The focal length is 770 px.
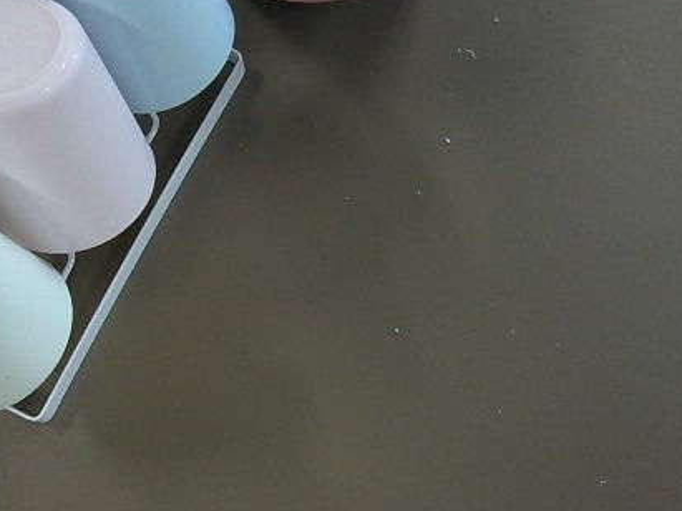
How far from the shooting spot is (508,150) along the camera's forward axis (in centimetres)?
43.4

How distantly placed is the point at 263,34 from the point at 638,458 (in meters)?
0.308

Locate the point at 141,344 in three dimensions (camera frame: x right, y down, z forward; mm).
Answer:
(-105, 47, 401)

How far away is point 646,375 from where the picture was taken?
39.9 cm

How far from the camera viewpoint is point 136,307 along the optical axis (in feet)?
1.334

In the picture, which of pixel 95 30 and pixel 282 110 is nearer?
pixel 95 30

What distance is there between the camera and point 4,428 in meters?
0.387

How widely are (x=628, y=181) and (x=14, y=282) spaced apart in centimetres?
31.7

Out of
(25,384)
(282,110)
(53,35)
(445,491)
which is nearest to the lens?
(53,35)

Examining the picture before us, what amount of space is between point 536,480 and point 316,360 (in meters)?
0.125

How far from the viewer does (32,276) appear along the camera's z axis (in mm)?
297

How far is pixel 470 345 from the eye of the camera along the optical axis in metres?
0.402

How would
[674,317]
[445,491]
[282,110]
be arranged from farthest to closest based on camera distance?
[282,110], [674,317], [445,491]

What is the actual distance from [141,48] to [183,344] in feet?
0.513

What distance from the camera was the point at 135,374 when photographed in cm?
39.6

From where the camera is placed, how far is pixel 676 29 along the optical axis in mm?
457

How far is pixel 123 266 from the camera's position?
1.328 ft

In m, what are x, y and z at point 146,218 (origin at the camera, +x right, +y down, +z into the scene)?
(-0.106, -0.020, 0.418)

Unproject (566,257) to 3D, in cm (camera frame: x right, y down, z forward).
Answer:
(11.9, 0.2, 41.7)

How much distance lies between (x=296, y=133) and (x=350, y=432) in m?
0.168

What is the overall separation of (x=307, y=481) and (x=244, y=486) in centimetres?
3.2

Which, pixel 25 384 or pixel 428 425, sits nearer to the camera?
pixel 25 384

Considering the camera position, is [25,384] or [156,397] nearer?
[25,384]
